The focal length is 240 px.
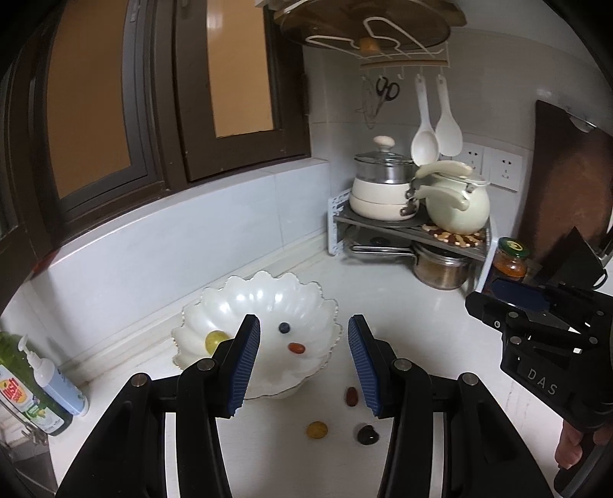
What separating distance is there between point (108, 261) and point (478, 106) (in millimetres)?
840

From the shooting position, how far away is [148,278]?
14.64 inches

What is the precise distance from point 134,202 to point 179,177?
11.1cm

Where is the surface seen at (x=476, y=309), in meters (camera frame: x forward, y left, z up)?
(0.132, -0.123, -0.035)

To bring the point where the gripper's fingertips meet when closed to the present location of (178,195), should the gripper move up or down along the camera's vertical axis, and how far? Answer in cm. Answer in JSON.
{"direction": "up", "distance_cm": 16.0}

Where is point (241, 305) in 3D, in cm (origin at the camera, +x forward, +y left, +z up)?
(46.1, 12.5, -9.3)

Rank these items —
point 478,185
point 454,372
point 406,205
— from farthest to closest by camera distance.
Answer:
point 406,205 → point 478,185 → point 454,372

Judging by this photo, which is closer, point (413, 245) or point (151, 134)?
point (151, 134)

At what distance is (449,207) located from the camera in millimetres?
401

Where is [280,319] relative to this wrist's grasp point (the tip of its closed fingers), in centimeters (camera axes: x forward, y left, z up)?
(31.3, 4.5, -7.9)

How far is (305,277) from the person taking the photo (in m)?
0.576

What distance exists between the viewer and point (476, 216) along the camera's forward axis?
0.387m

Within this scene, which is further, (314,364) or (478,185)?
(478,185)

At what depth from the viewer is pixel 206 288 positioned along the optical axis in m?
0.439

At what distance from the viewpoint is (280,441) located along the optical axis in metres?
0.249

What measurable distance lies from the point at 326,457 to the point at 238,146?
1.960ft

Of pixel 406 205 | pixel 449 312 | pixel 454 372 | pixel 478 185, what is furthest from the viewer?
pixel 406 205

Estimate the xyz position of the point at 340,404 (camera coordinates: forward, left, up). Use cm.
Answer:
(29.5, -5.4, -21.0)

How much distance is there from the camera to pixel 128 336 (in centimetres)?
36.0

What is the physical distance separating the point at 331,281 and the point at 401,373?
485 mm

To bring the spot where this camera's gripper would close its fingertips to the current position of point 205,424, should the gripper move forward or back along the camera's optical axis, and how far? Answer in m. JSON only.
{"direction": "back", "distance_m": 0.081}

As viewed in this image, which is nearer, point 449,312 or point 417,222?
point 449,312

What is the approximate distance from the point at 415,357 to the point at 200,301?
409mm

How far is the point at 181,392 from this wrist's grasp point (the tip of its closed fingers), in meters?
0.081

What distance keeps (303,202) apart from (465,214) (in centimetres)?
38.6

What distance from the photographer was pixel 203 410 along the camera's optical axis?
5.5 centimetres

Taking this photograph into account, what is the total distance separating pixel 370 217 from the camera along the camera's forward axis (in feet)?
1.693
